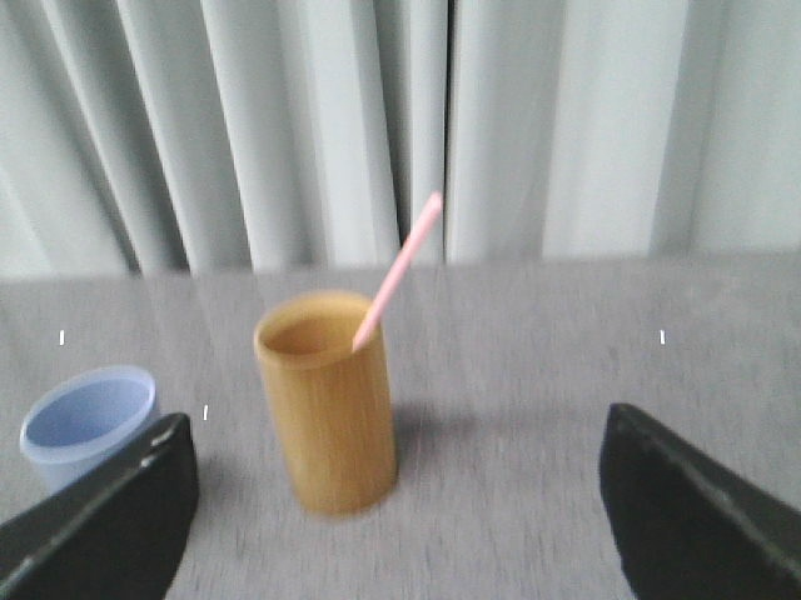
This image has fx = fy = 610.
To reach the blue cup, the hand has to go left.
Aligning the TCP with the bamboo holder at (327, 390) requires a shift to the left.
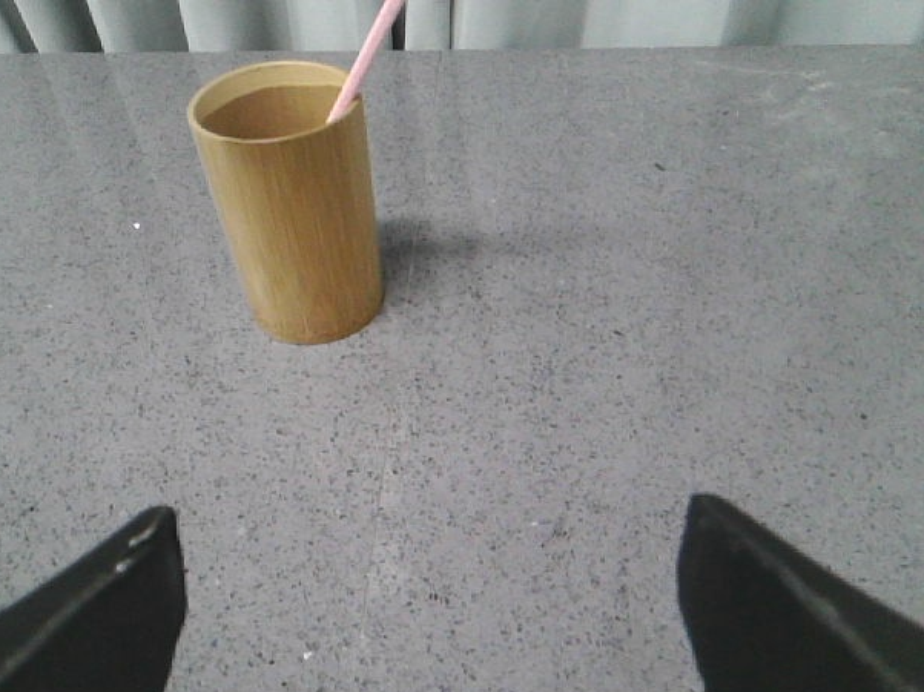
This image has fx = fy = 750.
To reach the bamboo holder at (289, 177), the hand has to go left.
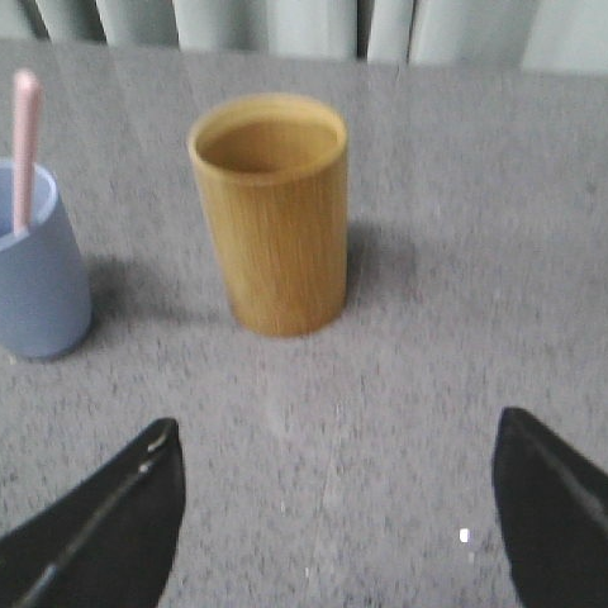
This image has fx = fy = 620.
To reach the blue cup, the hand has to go left.
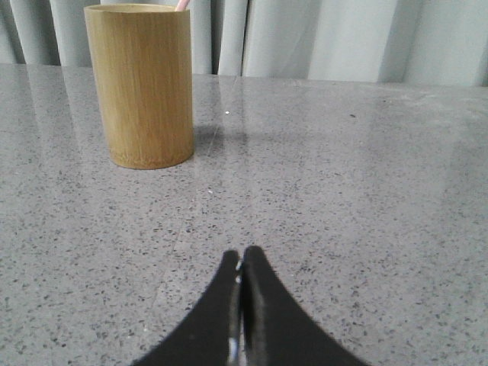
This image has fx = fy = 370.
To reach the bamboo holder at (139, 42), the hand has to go left.
